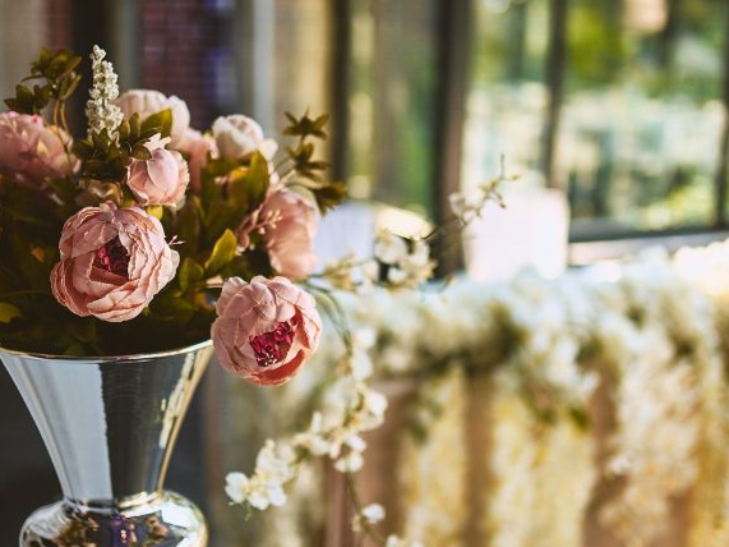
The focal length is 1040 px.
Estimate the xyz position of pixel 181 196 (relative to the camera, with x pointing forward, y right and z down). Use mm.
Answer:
(1054, -185, -78)

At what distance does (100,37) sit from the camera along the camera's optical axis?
5.21 metres

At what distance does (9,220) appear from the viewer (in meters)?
1.07

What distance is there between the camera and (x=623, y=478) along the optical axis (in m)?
2.51

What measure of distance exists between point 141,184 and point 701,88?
5073mm

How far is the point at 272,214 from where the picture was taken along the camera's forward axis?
3.79 ft

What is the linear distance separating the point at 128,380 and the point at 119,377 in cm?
1

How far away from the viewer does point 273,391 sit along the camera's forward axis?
84.8 inches

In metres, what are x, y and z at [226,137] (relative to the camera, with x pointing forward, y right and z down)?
(1.19, -0.16, -0.15)

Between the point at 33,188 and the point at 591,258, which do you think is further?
the point at 591,258

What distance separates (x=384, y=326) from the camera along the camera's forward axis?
87.4 inches

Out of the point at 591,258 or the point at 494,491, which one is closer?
the point at 494,491

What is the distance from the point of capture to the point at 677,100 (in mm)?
5571

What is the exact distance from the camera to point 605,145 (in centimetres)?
550

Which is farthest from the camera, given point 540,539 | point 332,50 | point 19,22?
point 332,50

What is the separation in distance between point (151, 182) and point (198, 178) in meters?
0.20

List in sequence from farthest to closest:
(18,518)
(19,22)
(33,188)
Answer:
1. (19,22)
2. (18,518)
3. (33,188)

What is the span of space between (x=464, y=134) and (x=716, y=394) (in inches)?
113

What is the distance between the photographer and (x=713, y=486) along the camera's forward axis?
2573 mm

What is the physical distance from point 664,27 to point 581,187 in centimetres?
93

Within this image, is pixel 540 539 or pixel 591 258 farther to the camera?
pixel 591 258

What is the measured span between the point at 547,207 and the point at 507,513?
136 cm

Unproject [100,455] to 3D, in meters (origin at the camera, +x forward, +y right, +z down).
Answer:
(1.13, -0.29, 0.20)
